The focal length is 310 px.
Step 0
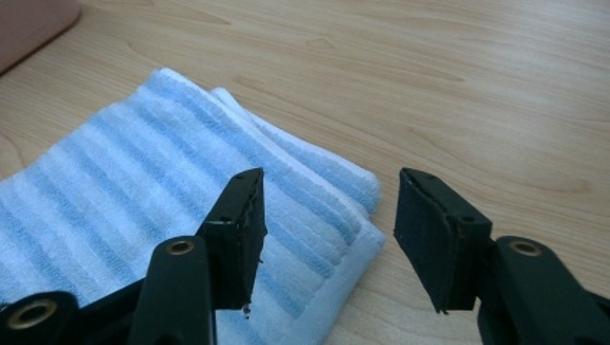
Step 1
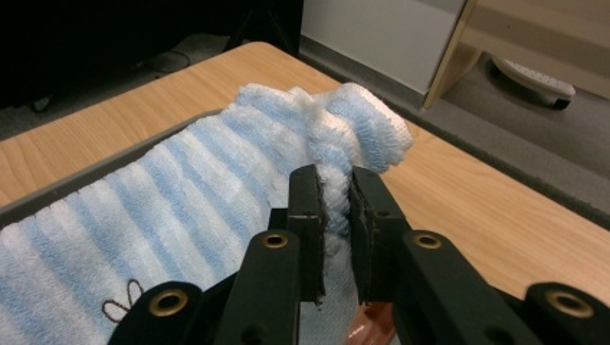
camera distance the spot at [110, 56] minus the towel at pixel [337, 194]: 1320 mm
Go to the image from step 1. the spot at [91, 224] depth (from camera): 131 mm
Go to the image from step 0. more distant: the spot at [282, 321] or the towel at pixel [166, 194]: the towel at pixel [166, 194]
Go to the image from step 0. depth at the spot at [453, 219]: 71 mm
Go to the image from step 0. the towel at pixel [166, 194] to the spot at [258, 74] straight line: 106 mm
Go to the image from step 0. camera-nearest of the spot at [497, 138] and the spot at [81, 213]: the spot at [81, 213]
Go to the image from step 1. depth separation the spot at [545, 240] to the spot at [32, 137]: 43 mm
